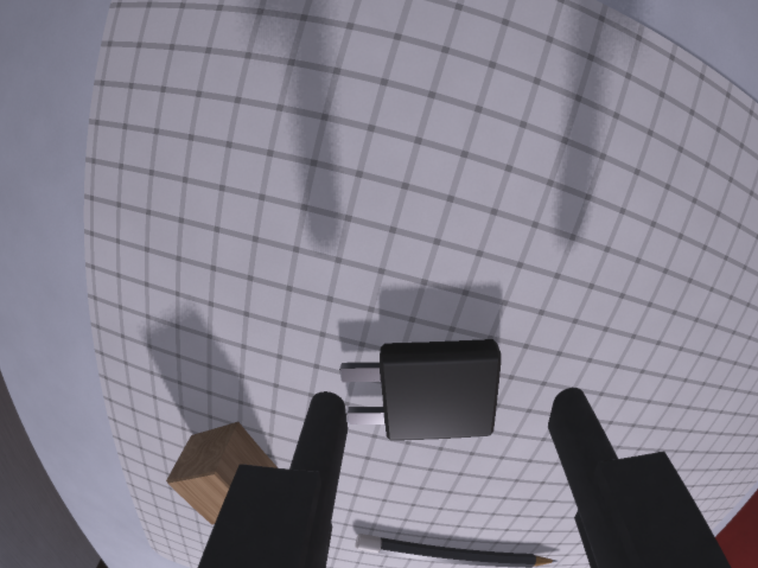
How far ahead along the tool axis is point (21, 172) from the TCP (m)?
Around 0.028 m to go.

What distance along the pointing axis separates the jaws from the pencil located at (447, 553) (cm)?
I'd say 2.5 cm.

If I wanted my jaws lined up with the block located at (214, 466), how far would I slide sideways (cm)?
That's 9.4 cm left.

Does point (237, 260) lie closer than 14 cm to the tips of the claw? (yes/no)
Yes

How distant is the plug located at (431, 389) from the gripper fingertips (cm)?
My estimate: 1.8 cm.

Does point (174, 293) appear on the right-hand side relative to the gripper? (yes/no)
No

